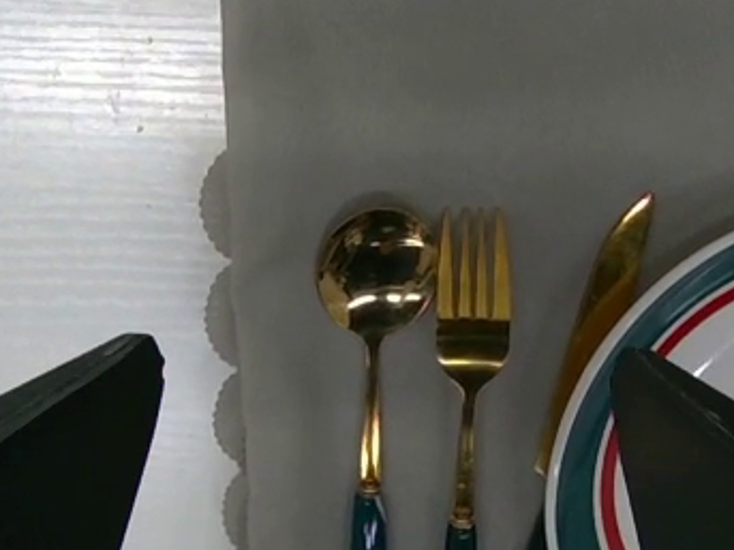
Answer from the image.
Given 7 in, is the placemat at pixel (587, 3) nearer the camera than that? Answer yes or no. no
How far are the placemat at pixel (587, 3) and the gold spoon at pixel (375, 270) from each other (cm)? approx. 10.3 cm
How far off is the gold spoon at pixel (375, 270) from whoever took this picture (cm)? approx. 26.0 cm
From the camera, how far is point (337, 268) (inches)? approx. 10.4 in
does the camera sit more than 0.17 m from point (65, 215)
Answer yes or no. yes
